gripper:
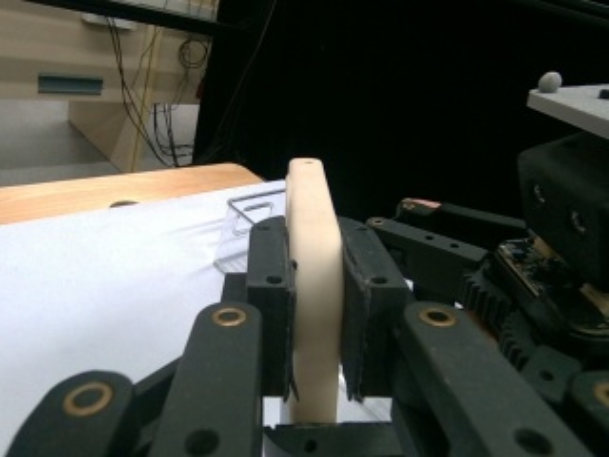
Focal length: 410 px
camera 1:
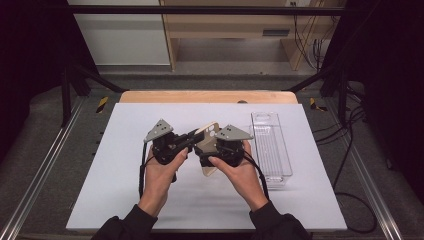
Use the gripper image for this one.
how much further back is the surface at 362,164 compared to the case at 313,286 118.7 cm
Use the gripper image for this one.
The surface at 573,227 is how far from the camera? 13.7 cm
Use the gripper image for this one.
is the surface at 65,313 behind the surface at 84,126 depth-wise no
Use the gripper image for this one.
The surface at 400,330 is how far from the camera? 7.4 cm
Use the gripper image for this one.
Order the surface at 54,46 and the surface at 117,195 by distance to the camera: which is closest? the surface at 117,195
